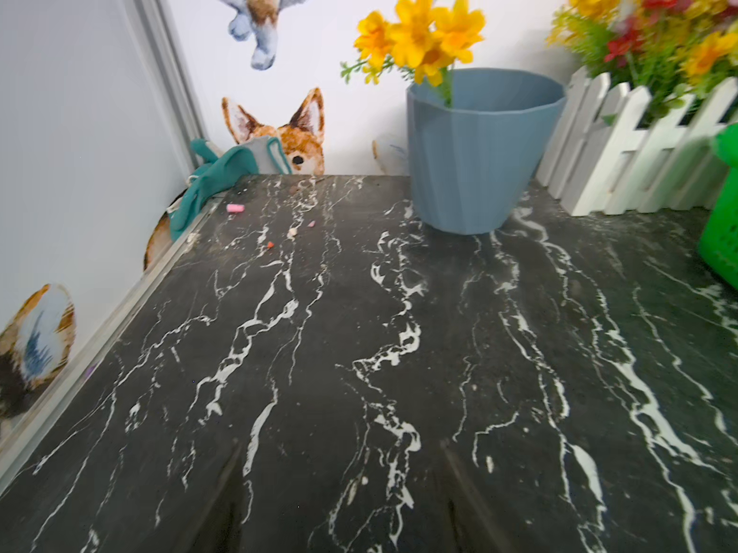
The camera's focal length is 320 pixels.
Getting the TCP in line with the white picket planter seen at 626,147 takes 0.273 m to the right and 0.055 m up.
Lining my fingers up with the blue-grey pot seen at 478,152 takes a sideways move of 0.114 m to the right.
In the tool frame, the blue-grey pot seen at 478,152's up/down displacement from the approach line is 0.055 m up.
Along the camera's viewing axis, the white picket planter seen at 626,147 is 0.305 m out.
